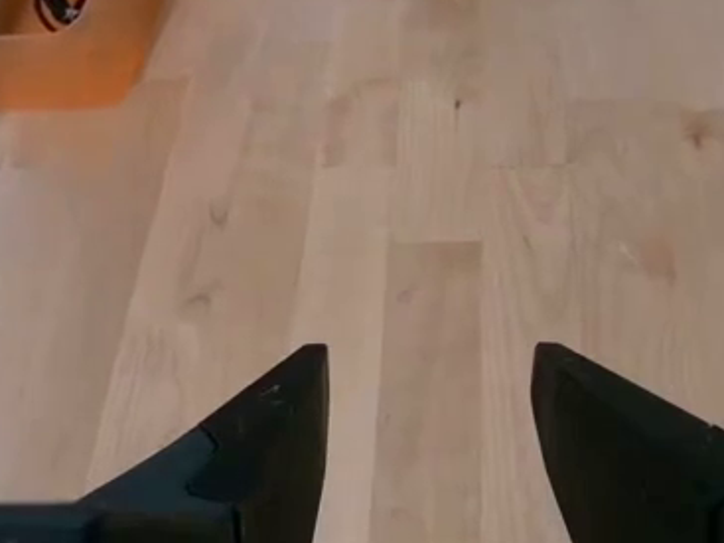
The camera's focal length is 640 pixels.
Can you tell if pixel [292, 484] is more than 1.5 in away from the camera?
yep
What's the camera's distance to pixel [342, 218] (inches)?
13.8 in
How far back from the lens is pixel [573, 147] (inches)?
13.6 in
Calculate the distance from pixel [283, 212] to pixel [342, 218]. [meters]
0.035 m
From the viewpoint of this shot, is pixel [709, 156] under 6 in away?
nope
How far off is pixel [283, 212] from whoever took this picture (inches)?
14.1 in
